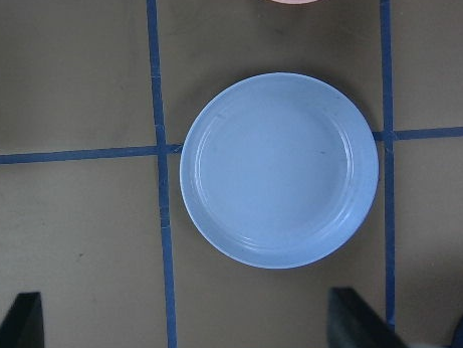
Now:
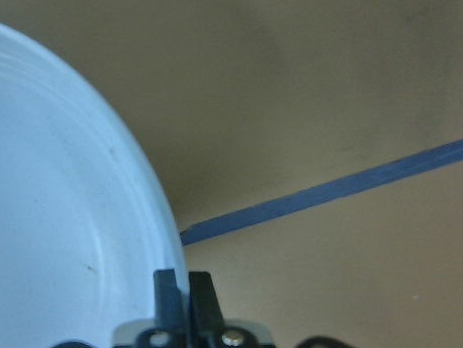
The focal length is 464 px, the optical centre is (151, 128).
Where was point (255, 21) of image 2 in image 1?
[55, 67]
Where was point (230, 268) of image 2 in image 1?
[11, 180]
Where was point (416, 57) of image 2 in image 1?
[118, 106]
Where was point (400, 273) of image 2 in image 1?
[87, 201]
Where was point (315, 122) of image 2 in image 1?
[69, 122]
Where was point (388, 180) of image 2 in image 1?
[93, 157]
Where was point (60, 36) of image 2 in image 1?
out of view
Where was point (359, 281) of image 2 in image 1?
[68, 200]
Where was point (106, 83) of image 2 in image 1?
out of view
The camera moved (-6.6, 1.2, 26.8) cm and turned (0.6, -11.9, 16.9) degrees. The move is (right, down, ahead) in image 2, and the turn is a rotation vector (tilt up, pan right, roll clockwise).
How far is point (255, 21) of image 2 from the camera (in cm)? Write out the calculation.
Match in image 1: (55, 67)
Lens distortion: small
Corrected for the turn = (55, 67) rotated by (-0.6, 11.9, -16.9) degrees = (139, 89)
Disparity in x = 139 - 255 = -116 px
Pixels from centre = 139 - 151 = -12 px
Depth = (focal length * move right - pixels from centre * move ahead) / disparity = (464 * (-6.6) - (-12) * 26.8) / (-116) = (-3062.4 - (-321.6)) / (-116) = -2740.8 / (-116) = 23.6 cm
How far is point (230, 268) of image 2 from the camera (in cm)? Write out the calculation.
Match in image 1: (11, 180)
Lens distortion: small
Corrected for the turn = (11, 180) rotated by (-0.6, 11.9, -16.9) degrees = (131, 206)
Disparity in x = 131 - 230 = -99 px
Pixels from centre = 131 - 151 = -20 px
Depth = (focal length * move right - pixels from centre * move ahead) / disparity = (464 * (-6.6) - (-20) * 26.8) / (-99) = (-3062.4 - (-536)) / (-99) = -2526.4 / (-99) = 25.5 cm
